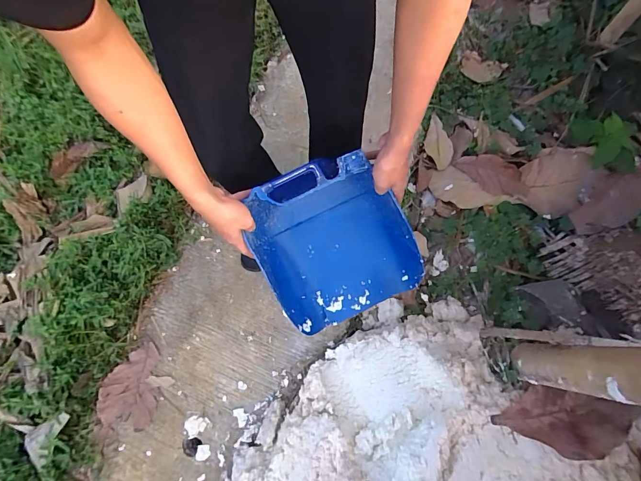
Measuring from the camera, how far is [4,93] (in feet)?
4.095

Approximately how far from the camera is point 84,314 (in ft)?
3.389

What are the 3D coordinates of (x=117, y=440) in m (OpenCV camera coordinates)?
(-0.559, 0.552, 1.017)

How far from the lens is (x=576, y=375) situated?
64.0 cm

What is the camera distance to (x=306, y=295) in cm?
78.1

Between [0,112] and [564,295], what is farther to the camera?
[0,112]

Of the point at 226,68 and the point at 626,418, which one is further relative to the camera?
the point at 626,418

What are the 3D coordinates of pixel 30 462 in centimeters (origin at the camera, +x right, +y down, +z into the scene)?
(-73.6, 56.5, 94.3)

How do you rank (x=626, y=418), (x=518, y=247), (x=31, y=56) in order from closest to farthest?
(x=626, y=418) → (x=518, y=247) → (x=31, y=56)

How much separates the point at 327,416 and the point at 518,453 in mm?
455

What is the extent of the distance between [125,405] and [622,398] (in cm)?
114.7

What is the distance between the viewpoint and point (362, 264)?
0.781 metres

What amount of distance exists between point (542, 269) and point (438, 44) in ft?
2.701

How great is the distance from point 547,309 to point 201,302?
3.228 ft

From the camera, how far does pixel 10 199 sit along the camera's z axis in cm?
116.9

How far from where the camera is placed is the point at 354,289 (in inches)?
31.07

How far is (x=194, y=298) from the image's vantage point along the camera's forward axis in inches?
44.36

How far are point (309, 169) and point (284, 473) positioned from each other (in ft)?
2.461

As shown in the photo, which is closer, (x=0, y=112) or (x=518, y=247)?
(x=518, y=247)

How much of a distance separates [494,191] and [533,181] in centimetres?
12.4

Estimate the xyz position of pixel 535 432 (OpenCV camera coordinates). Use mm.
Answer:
(483, 432, 804)

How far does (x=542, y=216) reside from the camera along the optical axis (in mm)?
1086

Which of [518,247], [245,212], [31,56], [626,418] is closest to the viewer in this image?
[245,212]
